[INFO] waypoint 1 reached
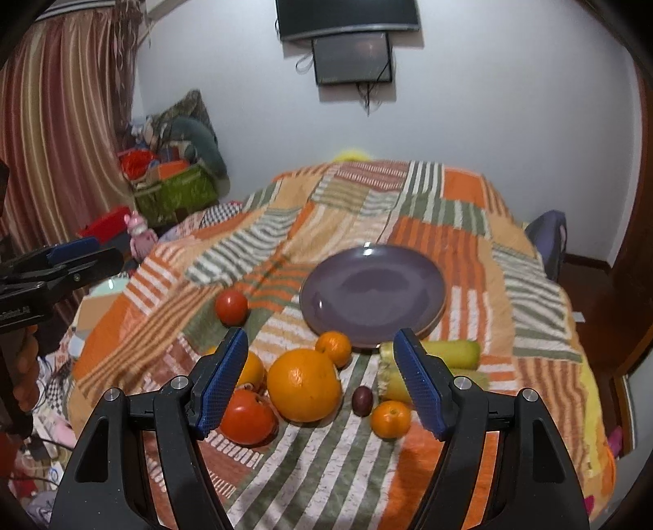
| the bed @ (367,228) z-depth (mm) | 480 |
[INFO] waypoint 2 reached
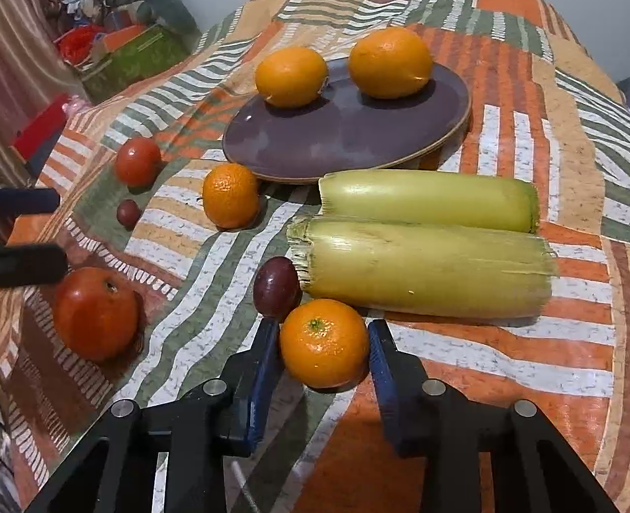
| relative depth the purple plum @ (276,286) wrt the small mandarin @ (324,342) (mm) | 30 |
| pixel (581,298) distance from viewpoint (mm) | 109 |
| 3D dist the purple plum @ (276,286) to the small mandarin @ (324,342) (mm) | 39 |
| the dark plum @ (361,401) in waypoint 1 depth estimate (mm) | 197 |
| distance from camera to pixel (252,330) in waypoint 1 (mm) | 303 |
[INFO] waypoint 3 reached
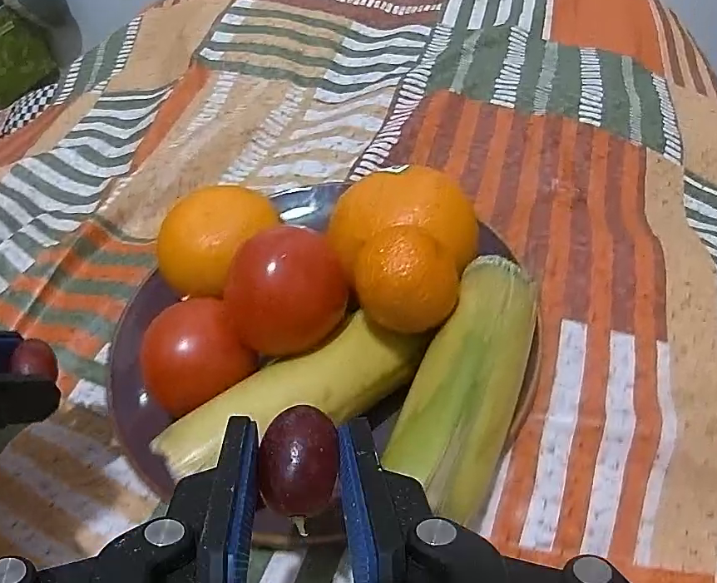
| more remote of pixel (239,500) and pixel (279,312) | pixel (279,312) |
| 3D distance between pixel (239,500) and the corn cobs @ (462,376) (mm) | 86 |
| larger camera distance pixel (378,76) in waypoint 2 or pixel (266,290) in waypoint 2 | pixel (378,76) in waypoint 2 |
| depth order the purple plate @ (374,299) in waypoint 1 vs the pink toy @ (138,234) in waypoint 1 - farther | pink toy |
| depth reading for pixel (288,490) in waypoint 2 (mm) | 86 |
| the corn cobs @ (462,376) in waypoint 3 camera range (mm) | 153 |
